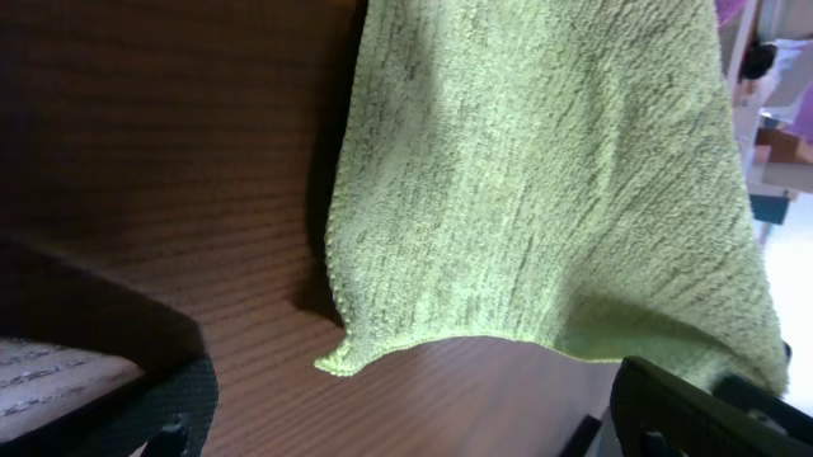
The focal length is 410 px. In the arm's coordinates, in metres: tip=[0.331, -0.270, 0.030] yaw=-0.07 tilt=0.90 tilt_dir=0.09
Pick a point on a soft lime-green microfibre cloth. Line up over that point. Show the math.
Soft lime-green microfibre cloth: pixel (540, 222)
Spot straight below the gripper: (296, 316)
Error right in the image ≈ 0.134 m
Error up in the image ≈ -0.001 m
Image right, in the arm's axes = (cos(yaw), sin(yaw)) = (cos(-0.07), sin(-0.07)) = (0.998, -0.070)
Image up, in the arm's axes = (-sin(yaw), cos(yaw)) = (0.070, 0.998)
Move = error right × image right + error up × image up = 0.134 × (0.998, -0.070) + (-0.001) × (0.070, 0.998) = (0.134, -0.010) m
New position = tip + move = (0.331, -0.270) + (0.134, -0.010) = (0.465, -0.280) m
Distance to move = √(0.134² + (-0.010)²) = 0.134 m
Lined up already (within 0.02 m)? 0.134 ≥ 0.02, so no
